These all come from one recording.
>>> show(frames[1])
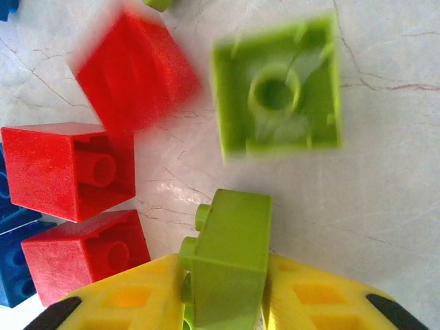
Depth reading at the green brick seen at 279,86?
72 mm.
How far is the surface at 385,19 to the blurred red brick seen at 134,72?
74 mm.
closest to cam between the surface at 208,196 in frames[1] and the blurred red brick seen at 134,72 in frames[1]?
The blurred red brick seen at 134,72 in frames[1].
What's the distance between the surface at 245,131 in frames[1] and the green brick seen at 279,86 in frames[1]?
16 mm.
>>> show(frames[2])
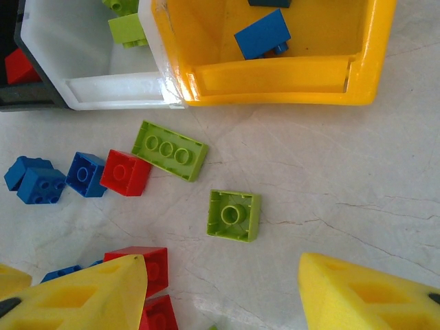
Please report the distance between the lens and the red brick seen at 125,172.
222 mm.
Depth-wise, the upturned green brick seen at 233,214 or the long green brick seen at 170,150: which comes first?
The upturned green brick.
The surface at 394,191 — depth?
164 mm.
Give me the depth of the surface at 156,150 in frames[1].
114 mm.
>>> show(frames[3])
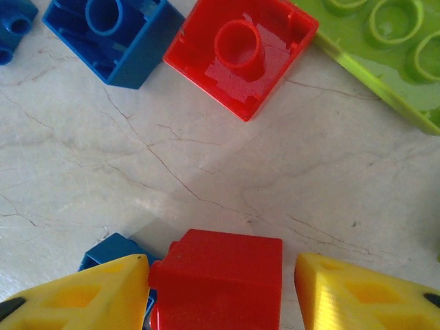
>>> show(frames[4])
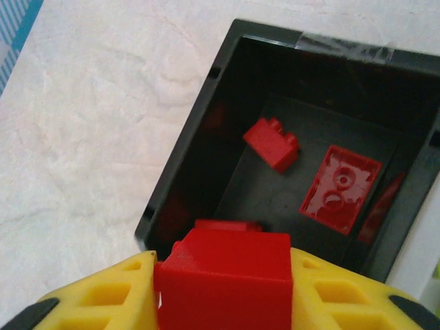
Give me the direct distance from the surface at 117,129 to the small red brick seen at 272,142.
177 mm.
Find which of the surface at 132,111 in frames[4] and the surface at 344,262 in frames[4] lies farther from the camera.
The surface at 132,111 in frames[4].
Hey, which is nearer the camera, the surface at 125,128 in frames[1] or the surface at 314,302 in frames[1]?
The surface at 314,302 in frames[1].
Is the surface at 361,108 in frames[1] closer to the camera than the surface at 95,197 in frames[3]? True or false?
True.
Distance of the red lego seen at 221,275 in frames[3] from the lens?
79 mm.
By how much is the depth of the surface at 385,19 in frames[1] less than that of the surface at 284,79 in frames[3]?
20 mm.
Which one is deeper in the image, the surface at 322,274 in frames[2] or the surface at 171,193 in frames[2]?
The surface at 171,193 in frames[2].
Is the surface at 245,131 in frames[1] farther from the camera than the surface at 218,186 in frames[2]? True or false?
False.
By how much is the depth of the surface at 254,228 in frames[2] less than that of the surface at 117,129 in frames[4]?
97 mm.
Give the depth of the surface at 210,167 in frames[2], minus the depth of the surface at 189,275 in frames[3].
136 mm.
